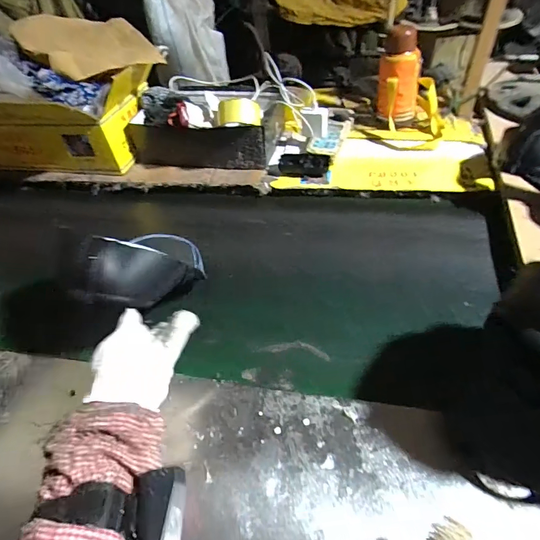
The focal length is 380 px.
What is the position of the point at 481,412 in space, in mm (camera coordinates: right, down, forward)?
(234, 157, 420)

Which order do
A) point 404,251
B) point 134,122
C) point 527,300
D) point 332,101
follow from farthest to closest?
point 332,101, point 134,122, point 404,251, point 527,300

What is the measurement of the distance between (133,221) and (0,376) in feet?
1.454

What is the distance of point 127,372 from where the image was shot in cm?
40.9

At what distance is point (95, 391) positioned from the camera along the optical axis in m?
0.375

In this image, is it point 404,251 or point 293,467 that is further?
point 404,251

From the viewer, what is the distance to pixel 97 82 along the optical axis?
763mm

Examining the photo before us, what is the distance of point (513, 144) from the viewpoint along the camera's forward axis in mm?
673

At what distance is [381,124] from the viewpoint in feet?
3.007

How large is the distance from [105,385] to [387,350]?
1.220 ft

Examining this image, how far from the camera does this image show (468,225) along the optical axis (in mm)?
695

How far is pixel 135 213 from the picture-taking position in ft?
2.872

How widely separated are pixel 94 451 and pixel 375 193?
25.86 inches

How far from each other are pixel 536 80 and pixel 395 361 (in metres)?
0.869

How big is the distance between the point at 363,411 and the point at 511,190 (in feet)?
1.733

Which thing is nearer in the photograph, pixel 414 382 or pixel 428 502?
pixel 428 502

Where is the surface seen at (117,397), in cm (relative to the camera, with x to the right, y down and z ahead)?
(-15.4, 12.9, 38.3)

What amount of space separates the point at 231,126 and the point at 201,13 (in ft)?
3.514

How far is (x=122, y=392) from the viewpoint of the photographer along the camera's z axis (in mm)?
390

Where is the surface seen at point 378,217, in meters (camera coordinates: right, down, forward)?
(0.212, -0.101, 0.739)

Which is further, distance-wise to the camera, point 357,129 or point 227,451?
point 357,129

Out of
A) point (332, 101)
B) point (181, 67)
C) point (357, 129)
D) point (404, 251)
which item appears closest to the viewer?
point (404, 251)

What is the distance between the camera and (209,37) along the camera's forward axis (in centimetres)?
157.2
